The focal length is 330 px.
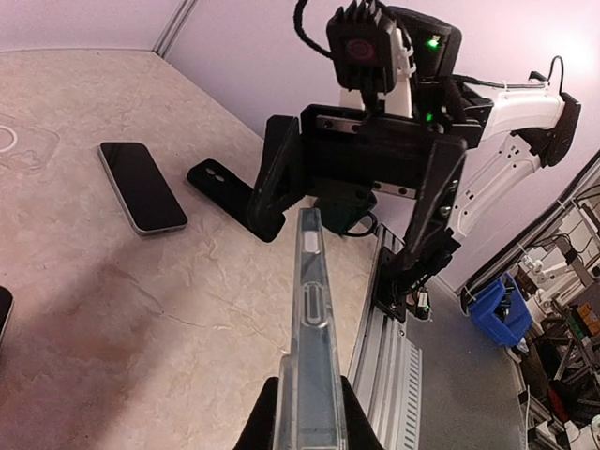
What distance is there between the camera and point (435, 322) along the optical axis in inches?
23.10

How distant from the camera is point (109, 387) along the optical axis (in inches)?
7.56

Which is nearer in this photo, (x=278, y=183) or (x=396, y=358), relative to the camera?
(x=278, y=183)

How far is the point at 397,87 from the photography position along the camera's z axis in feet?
0.640

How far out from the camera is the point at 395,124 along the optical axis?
0.202 m

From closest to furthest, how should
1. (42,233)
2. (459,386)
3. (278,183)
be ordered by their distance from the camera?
(278,183), (42,233), (459,386)

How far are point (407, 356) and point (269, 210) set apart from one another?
368 millimetres

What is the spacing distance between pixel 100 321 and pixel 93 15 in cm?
61.5

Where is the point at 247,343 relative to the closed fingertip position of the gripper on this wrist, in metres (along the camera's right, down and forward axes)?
(-0.054, 0.064, 0.211)

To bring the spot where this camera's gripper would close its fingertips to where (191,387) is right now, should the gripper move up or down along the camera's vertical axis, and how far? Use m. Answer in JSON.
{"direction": "down", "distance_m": 0.080}

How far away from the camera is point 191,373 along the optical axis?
24.6cm

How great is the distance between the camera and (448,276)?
0.778 meters

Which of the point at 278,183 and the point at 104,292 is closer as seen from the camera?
the point at 278,183

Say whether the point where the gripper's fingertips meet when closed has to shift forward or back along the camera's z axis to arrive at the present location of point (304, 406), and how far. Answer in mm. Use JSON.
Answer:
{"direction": "back", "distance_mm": 37}

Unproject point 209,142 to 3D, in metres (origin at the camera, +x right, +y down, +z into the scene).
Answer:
(-0.157, -0.143, 0.541)

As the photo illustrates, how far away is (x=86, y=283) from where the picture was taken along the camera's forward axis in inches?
9.34

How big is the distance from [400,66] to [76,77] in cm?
51.3

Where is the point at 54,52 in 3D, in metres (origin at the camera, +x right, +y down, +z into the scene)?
(-0.440, -0.308, 0.419)

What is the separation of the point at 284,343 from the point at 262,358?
3.9 centimetres

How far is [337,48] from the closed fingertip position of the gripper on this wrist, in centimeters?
16.2

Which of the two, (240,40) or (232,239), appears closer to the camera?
(232,239)

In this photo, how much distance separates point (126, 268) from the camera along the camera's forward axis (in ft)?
0.905

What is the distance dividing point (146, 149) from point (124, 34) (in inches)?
17.48

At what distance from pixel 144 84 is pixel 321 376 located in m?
0.643

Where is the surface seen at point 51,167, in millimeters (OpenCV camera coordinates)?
(-271, -63, 284)

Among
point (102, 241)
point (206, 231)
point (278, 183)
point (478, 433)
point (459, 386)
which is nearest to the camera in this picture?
point (278, 183)

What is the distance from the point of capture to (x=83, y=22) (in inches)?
18.63
